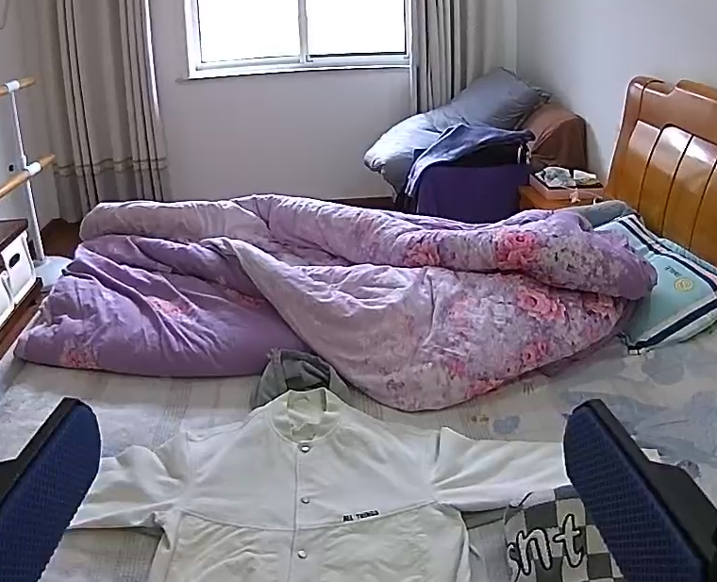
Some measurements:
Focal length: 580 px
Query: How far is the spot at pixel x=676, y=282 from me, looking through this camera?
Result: 141 cm
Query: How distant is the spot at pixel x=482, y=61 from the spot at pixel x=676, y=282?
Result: 240 cm
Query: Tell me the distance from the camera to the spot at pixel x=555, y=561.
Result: 76 cm
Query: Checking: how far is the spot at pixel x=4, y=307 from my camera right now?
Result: 234 cm
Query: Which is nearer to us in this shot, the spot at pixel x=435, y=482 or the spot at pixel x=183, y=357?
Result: the spot at pixel x=435, y=482
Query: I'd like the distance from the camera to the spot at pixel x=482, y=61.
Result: 335 cm
